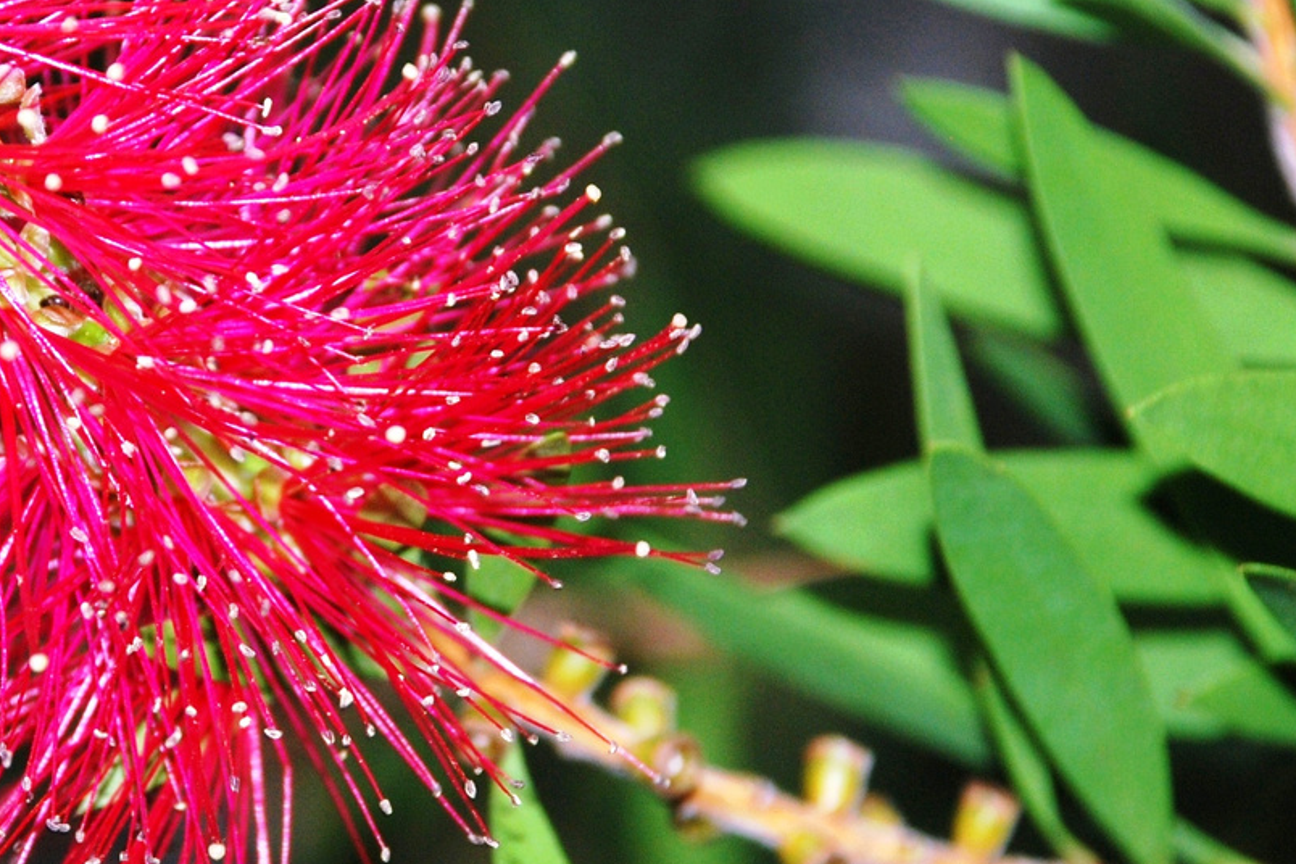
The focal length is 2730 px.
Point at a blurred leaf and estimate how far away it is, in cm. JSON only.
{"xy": [1059, 487], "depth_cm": 19.8}
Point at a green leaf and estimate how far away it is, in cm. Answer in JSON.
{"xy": [1058, 648], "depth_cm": 18.8}
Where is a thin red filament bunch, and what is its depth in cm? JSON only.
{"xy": [112, 365], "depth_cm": 19.4}
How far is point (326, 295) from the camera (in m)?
0.196
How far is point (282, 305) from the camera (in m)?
0.194
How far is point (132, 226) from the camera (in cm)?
20.0
